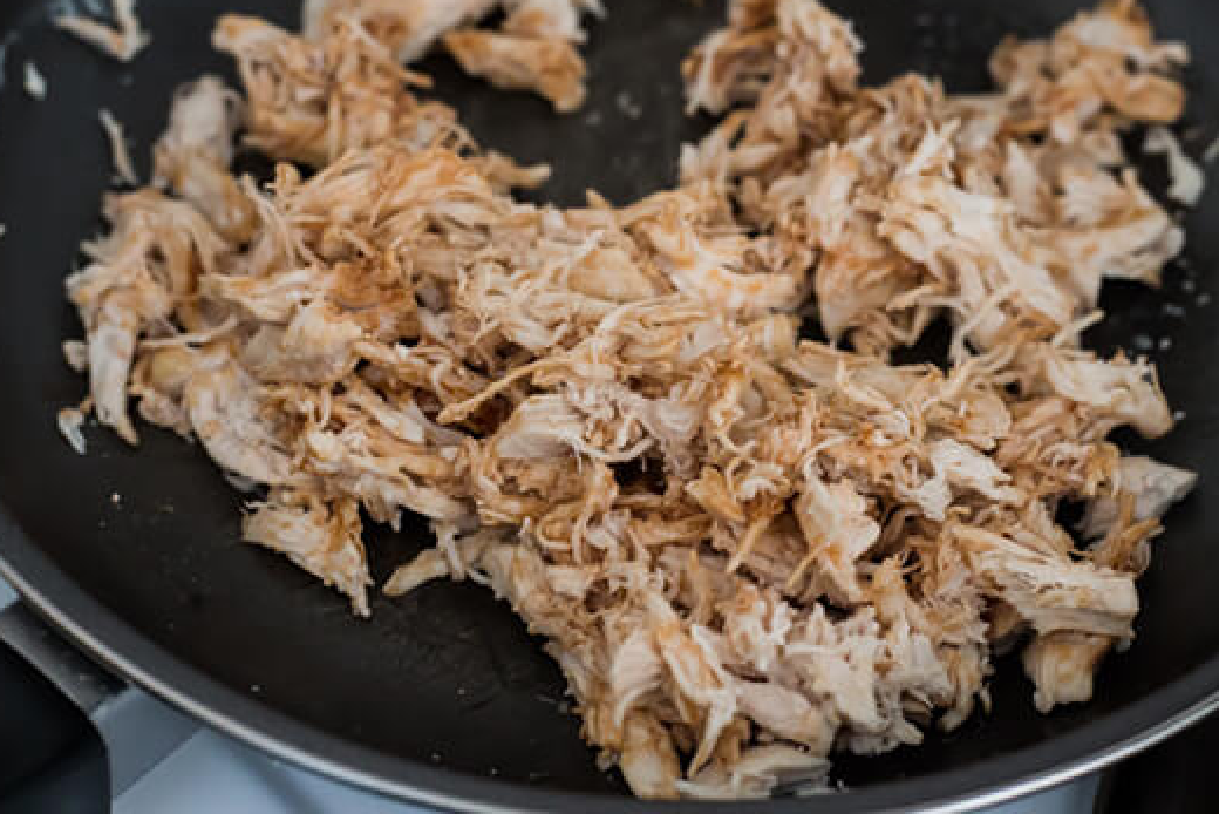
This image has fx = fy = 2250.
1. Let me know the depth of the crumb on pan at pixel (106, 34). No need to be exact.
Somewhere near 16 in.
